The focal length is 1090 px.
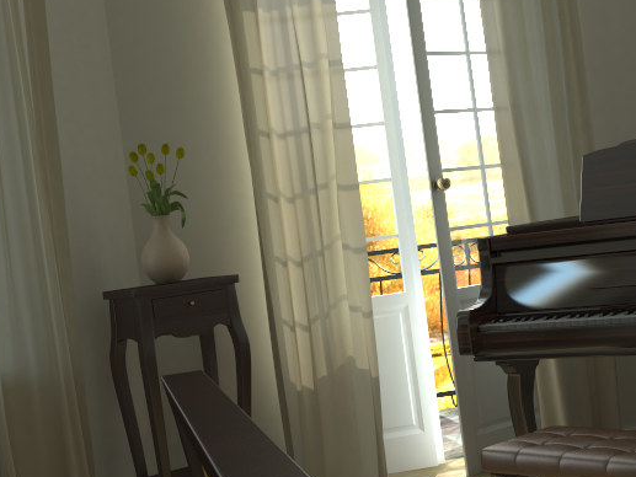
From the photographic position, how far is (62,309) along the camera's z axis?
434cm

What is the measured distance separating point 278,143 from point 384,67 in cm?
91

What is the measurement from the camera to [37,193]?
14.3ft

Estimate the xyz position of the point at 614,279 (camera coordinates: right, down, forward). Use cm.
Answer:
(102, 14, 383)

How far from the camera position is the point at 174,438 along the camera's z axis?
199 inches

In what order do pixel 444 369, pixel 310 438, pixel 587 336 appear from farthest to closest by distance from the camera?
1. pixel 444 369
2. pixel 310 438
3. pixel 587 336

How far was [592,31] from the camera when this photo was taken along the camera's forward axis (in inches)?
216

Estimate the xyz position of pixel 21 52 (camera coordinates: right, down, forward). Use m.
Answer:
(-1.19, -0.75, 4.33)

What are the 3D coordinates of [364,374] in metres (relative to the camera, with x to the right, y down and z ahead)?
(0.21, 0.63, 5.07)

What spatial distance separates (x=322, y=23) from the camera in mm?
5109

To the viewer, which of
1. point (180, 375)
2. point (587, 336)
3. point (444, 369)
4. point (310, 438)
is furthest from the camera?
point (444, 369)

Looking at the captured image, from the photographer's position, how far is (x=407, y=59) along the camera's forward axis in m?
12.8

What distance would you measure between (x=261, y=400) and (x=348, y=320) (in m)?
0.56

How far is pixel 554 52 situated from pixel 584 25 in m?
0.34

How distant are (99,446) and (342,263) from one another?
140 cm

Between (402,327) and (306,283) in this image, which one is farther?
(402,327)

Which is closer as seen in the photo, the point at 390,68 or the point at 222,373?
the point at 222,373

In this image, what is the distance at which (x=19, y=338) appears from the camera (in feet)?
13.8

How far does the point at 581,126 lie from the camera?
5242mm

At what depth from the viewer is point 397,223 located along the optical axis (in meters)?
5.59

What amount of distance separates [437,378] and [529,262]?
29.4 feet

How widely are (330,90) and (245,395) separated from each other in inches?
57.5

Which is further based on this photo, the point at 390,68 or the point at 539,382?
the point at 390,68
